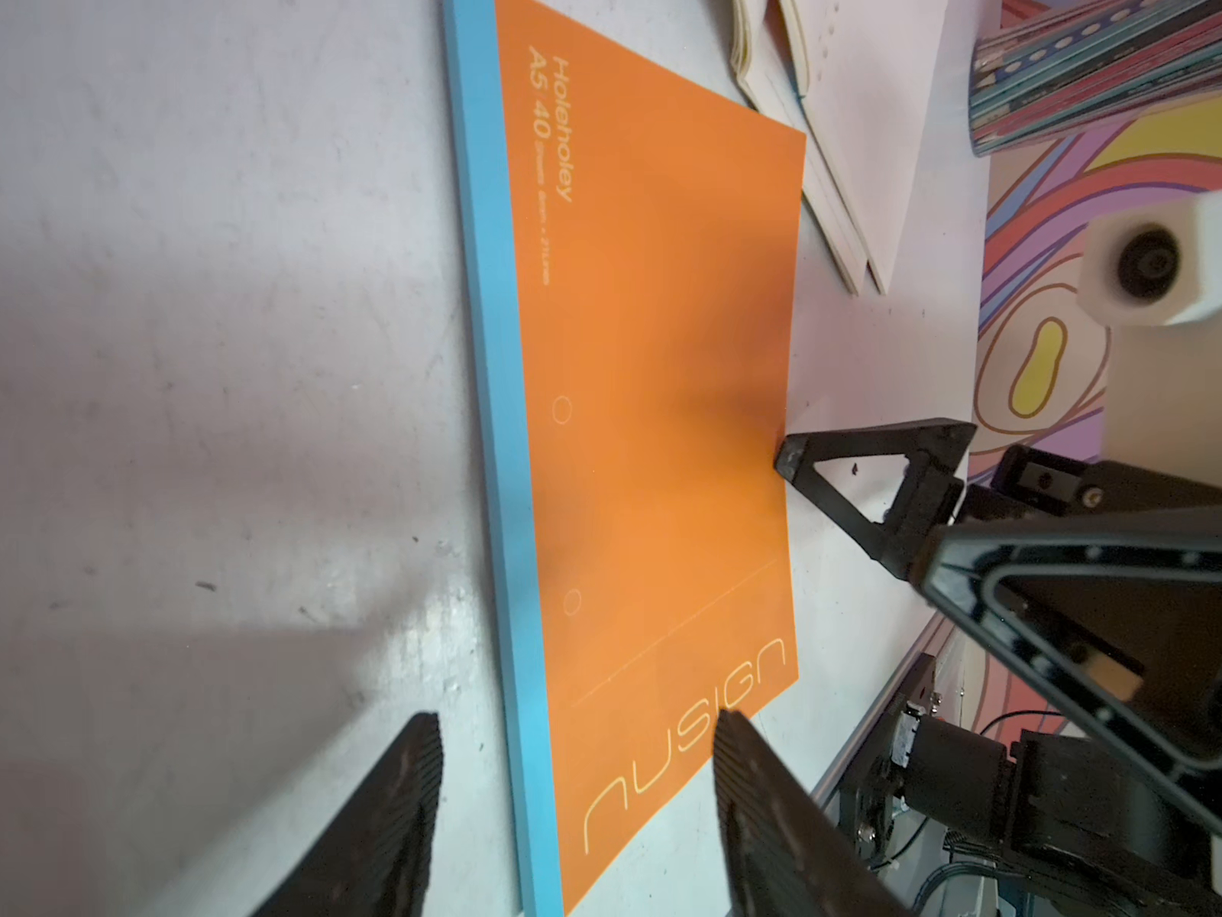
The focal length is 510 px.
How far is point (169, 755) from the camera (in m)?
0.082
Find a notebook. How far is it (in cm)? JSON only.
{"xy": [628, 186], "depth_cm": 14.2}
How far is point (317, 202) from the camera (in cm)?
8.9
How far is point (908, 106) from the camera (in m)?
0.289
